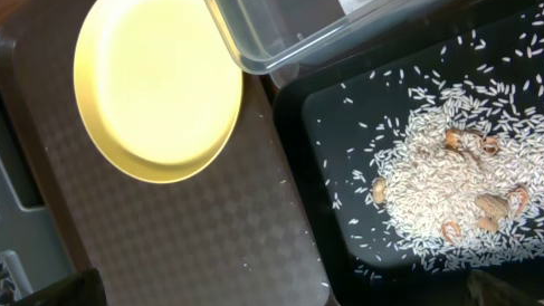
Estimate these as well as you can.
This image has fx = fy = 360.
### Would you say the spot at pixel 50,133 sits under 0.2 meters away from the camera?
nope

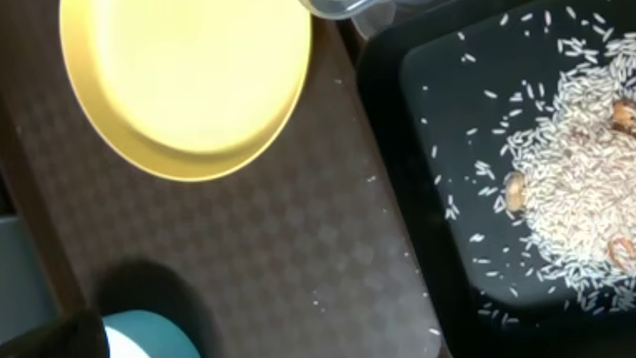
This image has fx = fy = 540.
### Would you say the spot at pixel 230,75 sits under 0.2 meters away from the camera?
nope

